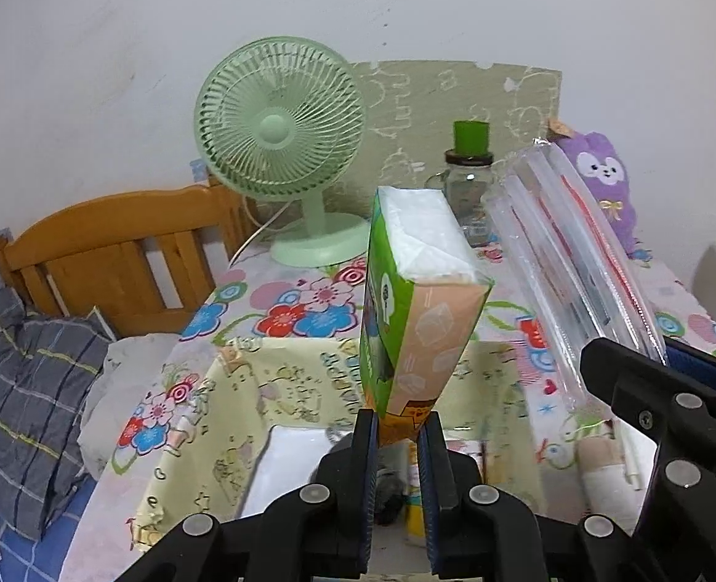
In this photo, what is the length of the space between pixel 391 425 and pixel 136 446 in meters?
0.311

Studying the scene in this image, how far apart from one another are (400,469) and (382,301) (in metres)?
0.164

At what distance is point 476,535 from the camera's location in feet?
0.211

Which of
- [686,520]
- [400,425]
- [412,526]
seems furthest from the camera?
[412,526]

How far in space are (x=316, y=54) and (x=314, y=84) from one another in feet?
0.122

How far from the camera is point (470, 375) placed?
23.4cm

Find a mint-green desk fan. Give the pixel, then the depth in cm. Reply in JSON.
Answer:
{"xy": [280, 138], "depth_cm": 41.0}

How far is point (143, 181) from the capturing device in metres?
0.685

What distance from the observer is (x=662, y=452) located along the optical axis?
0.173 ft

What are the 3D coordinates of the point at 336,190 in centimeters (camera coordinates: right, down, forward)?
(-4.1, -18.4, 67.9)

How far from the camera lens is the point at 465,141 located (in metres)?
0.488

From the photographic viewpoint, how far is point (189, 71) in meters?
0.567

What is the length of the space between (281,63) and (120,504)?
47.1cm

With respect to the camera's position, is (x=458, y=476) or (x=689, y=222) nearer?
(x=458, y=476)

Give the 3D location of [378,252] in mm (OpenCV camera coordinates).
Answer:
(6, -10, 101)

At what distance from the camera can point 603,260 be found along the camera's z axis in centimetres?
10.5

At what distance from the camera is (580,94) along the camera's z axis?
52.1cm
